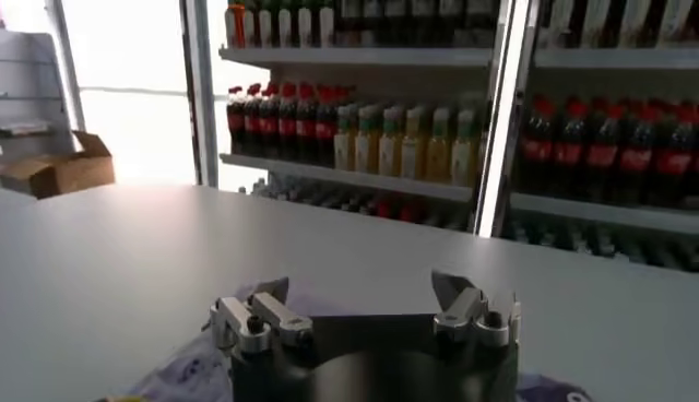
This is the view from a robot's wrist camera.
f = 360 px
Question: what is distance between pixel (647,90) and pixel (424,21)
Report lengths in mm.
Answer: 478

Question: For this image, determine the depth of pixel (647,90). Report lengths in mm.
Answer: 733

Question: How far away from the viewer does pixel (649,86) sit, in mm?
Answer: 731

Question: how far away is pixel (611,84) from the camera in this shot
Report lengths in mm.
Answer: 751

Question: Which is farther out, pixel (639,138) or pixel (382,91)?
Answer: pixel (382,91)

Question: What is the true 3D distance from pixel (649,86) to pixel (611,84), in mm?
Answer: 67

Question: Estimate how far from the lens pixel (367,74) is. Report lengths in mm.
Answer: 933

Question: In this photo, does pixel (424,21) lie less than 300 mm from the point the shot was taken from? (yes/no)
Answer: no

